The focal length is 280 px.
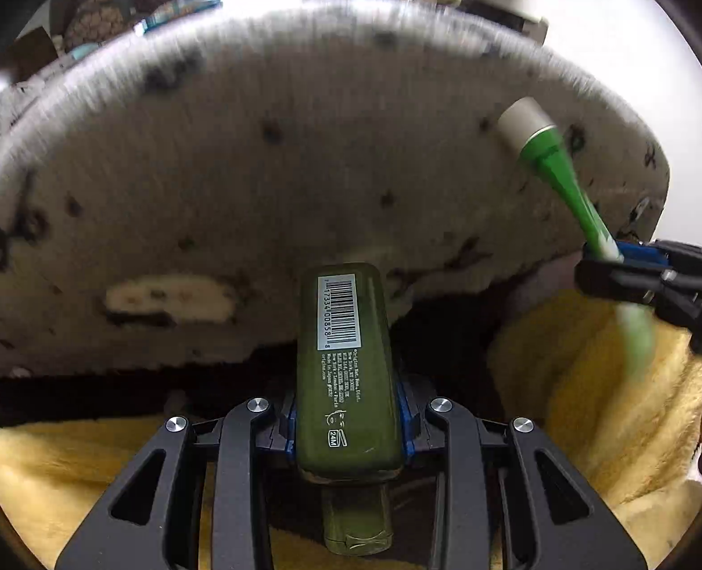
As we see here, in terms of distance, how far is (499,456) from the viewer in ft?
0.199

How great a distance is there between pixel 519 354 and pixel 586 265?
0.298 meters

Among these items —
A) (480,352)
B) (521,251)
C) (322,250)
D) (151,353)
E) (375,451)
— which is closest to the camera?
(375,451)

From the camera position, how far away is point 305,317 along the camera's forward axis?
9.1 centimetres

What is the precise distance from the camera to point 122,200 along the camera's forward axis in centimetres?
8.4

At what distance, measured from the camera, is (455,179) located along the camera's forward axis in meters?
0.131

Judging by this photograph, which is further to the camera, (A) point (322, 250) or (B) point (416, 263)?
(B) point (416, 263)

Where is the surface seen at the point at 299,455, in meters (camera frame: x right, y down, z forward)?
(-0.014, 0.047, 0.064)

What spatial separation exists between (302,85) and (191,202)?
2.56 inches

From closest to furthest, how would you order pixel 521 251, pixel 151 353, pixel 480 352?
1. pixel 151 353
2. pixel 521 251
3. pixel 480 352

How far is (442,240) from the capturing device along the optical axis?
17.3 cm

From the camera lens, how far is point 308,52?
8.0 centimetres

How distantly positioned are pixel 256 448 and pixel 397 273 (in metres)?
0.149

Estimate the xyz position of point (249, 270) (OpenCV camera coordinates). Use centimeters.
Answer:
(-5.4, -0.7, 13.9)

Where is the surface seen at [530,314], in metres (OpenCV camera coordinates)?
(0.265, 0.044, 0.346)

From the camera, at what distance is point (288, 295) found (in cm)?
16.7

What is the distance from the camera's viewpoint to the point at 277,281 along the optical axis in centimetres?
15.3

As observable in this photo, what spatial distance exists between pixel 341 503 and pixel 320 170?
12.7 centimetres

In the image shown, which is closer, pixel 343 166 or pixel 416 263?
pixel 343 166

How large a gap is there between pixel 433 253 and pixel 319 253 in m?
0.082

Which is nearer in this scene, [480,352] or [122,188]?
[122,188]

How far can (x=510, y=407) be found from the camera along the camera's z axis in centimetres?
31.3

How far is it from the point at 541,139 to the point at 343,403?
141 mm
